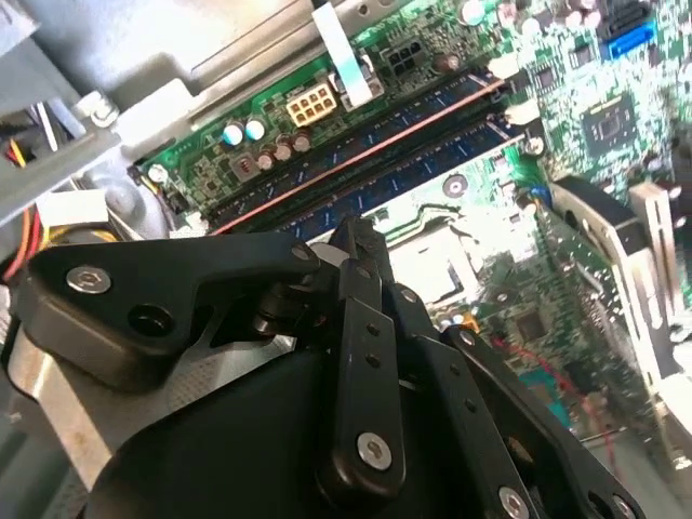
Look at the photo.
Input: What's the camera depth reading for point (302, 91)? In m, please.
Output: approx. 0.178 m
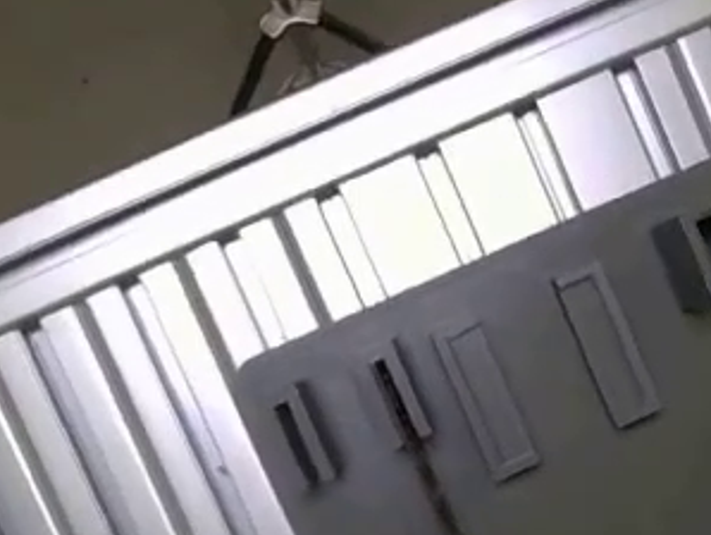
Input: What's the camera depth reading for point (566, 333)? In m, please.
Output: approx. 0.333 m
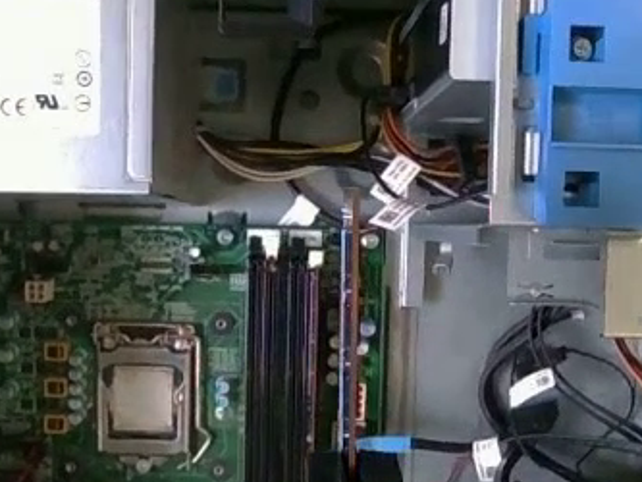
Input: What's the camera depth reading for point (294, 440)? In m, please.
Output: approx. 0.376 m
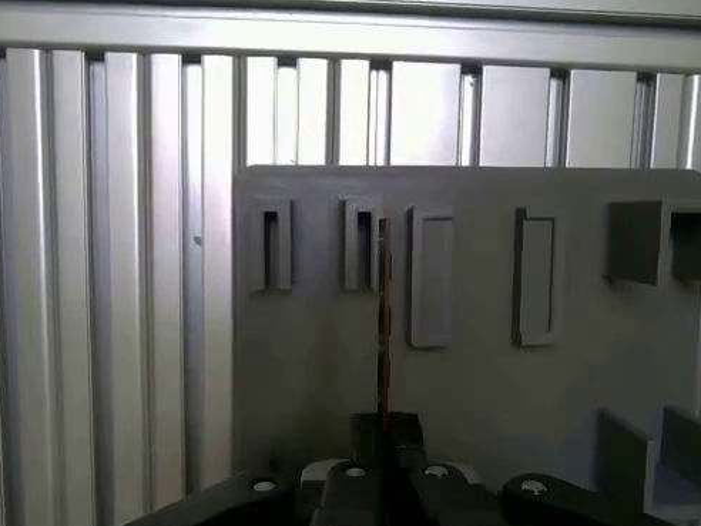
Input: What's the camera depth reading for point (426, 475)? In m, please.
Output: approx. 0.120 m
